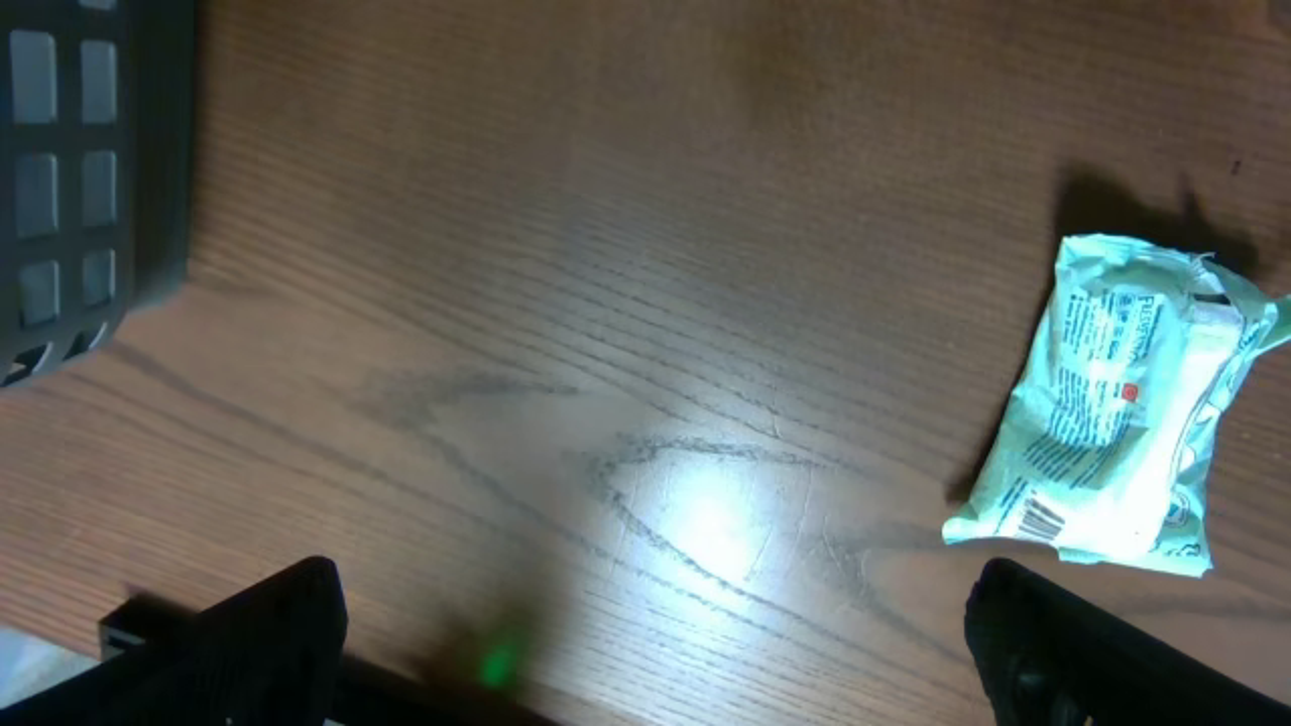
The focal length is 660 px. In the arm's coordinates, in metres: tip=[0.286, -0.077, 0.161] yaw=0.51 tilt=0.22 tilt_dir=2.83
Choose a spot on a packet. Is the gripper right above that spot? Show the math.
Packet: pixel (1158, 323)
Where the gripper would land: (714, 322)
Offset right in the picture ≈ 0.139 m
Offset up in the picture ≈ 0.016 m
Picture right, in the arm's axes = (cos(yaw), sin(yaw)) = (cos(0.51), sin(0.51)) = (0.873, 0.488)
Picture up, in the arm's axes = (-sin(yaw), cos(yaw)) = (-0.488, 0.873)
Move = offset right × picture right + offset up × picture up = 0.139 × (0.873, 0.488) + 0.016 × (-0.488, 0.873) = (0.114, 0.082) m
Target = tip + move = (0.286, -0.077) + (0.114, 0.082) = (0.400, 0.005) m
Length of the move = √(0.114² + 0.082²) = 0.140 m
Lined up (within 0.02 m)? 0.140 ≥ 0.02, so no
